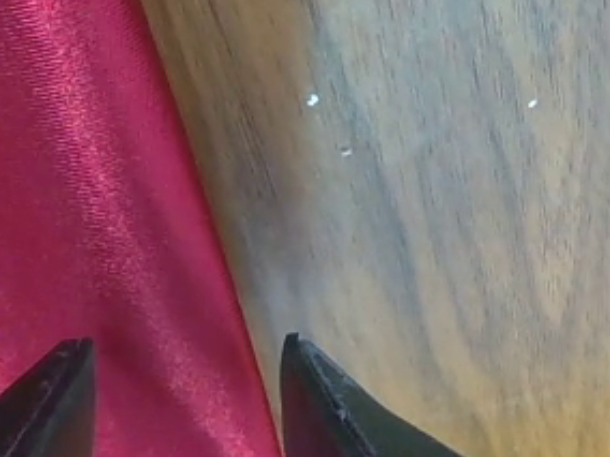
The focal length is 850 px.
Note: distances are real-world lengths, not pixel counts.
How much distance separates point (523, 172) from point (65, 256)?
83 mm

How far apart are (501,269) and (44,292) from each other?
0.087 metres

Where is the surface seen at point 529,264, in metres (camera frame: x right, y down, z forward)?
(0.043, 0.007, 0.169)

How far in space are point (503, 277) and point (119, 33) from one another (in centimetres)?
8.8

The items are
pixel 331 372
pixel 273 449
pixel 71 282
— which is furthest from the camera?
pixel 273 449

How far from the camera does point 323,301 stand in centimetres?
16.7

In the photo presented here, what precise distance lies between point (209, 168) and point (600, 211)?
73 mm

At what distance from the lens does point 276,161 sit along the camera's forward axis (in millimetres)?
148

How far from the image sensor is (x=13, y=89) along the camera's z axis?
130mm

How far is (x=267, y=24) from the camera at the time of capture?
134 mm

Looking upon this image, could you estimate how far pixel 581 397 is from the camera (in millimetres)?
192

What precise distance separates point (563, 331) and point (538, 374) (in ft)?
0.040

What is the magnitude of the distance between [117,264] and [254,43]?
0.150 ft

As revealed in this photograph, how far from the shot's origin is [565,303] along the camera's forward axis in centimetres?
17.6

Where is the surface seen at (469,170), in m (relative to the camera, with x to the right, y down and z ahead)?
(0.029, -0.010, 0.155)

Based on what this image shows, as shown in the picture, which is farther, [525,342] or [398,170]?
[525,342]

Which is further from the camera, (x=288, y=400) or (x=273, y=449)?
(x=273, y=449)

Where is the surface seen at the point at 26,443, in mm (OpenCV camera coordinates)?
(-31, 24, 91)

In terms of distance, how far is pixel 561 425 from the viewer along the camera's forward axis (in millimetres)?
197

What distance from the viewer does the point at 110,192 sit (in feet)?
0.462

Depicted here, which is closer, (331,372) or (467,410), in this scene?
(331,372)

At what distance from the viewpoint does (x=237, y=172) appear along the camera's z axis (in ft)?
0.487

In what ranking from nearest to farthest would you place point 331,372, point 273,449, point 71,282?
1. point 331,372
2. point 71,282
3. point 273,449
